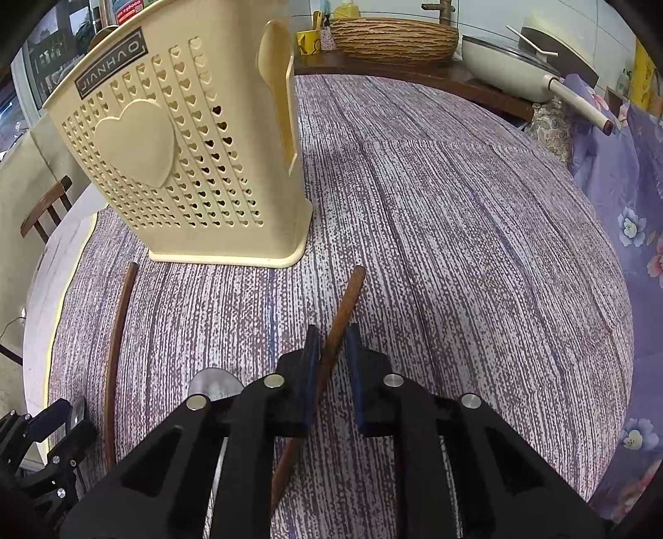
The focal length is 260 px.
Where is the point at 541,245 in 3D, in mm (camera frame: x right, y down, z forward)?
(168, -18, 154)

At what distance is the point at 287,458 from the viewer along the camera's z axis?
0.09 m

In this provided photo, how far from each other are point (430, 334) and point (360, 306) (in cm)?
4.1

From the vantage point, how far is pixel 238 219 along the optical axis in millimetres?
127

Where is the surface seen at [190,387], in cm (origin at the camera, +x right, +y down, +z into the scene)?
(-7.8, 6.6, 11.3)

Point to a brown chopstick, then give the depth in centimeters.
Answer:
[348,302], 13.8 centimeters

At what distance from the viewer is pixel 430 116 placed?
282mm

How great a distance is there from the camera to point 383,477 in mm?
87

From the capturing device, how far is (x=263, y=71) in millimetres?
71

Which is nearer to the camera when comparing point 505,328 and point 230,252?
point 505,328

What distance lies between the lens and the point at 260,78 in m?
0.07

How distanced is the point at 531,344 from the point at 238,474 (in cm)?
15.8

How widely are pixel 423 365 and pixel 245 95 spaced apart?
0.463ft

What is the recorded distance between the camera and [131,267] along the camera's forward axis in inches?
6.29

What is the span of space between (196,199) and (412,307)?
13.0 cm

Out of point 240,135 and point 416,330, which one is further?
point 416,330

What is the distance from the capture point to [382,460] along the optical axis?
9.2 cm

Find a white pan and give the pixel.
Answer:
[510,74]

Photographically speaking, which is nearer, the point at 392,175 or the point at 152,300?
the point at 152,300

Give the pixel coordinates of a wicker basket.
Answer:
[394,36]
